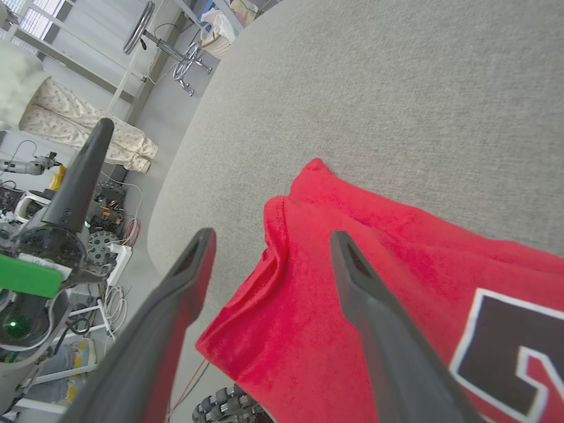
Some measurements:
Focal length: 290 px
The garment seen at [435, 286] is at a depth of 14 cm.
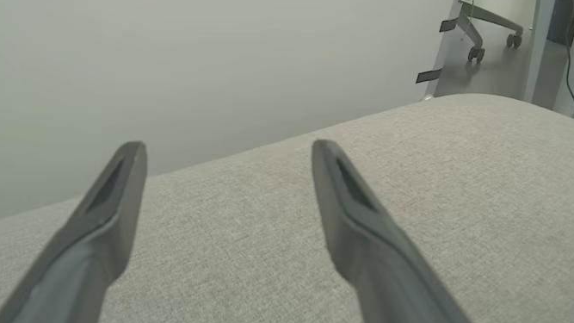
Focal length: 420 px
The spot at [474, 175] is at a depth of 38 cm.
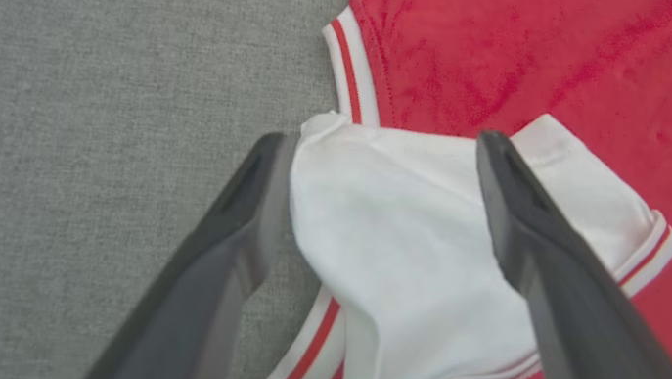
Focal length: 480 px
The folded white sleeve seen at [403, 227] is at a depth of 16 cm.
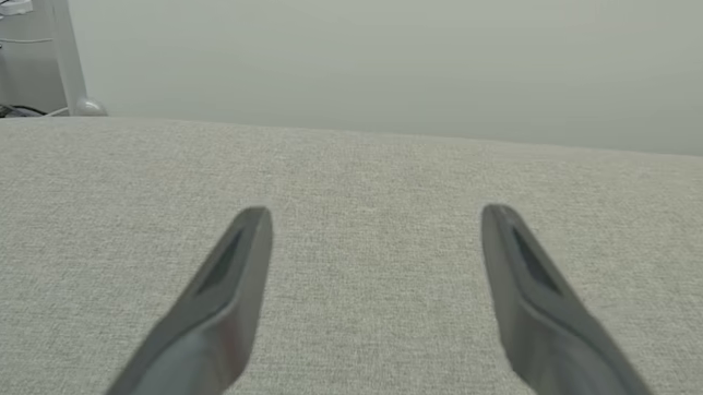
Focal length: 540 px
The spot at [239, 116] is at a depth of 70 cm.
